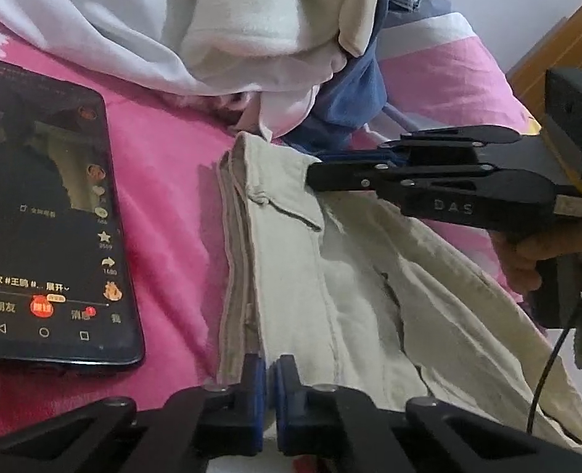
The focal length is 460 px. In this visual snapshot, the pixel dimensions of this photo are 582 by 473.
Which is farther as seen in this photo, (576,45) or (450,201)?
(576,45)

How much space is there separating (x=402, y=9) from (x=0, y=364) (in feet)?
1.436

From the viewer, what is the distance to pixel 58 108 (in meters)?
0.208

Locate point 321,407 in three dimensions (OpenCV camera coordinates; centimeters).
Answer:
(0.7, 4.0, 10.3)

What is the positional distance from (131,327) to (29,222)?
56 mm

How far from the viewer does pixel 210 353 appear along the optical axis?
0.184 metres

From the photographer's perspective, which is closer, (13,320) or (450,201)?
(13,320)

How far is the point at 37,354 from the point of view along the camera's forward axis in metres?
0.125

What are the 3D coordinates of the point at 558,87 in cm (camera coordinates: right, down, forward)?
(16.0, -9.0, 23.3)

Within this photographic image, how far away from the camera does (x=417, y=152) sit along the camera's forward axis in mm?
292

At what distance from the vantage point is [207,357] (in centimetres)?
18.2

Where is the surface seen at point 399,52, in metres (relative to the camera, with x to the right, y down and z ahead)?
(0.158, -0.266, 0.620)

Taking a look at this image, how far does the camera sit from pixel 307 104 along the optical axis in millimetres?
439

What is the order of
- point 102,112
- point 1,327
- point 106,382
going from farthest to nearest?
point 102,112 > point 106,382 > point 1,327

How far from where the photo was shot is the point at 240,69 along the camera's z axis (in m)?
0.360

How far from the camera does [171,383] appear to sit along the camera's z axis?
0.532ft

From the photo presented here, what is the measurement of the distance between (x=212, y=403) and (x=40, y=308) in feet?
0.251

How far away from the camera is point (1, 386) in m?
0.119

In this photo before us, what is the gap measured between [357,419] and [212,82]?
30.8 centimetres

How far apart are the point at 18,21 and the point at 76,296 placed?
0.670 feet

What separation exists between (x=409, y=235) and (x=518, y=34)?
2995 millimetres

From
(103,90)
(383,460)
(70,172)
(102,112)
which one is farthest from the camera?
(103,90)

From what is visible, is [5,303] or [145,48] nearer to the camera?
[5,303]
